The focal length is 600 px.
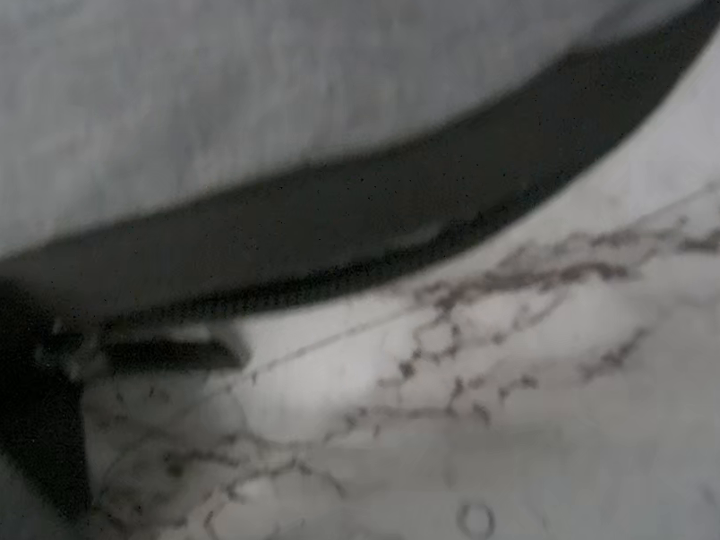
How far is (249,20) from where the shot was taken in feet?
0.301

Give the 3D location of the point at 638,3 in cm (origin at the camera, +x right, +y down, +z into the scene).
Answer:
(4.2, -3.8, 11.2)

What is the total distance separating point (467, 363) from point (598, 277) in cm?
2.5

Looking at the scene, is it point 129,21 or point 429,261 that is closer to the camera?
point 129,21

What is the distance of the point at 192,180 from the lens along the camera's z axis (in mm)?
88

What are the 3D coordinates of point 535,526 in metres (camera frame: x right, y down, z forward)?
(0.027, 0.038, 0.099)

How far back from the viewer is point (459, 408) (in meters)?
0.105

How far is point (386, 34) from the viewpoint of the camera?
98 millimetres

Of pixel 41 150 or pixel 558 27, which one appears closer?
pixel 41 150

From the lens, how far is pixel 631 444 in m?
0.103

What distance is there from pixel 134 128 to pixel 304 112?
0.082ft

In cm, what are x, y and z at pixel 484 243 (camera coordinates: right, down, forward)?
(2.0, -0.4, 11.2)

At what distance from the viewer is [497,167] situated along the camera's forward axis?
0.105 m

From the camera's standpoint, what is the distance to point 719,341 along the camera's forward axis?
0.352 feet

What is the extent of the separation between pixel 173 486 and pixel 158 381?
18 mm

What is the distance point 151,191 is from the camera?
8.6cm

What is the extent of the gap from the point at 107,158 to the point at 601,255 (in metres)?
0.082

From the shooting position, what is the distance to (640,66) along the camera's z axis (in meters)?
0.114

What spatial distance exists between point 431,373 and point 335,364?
1.6 cm

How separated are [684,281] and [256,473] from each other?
76 mm
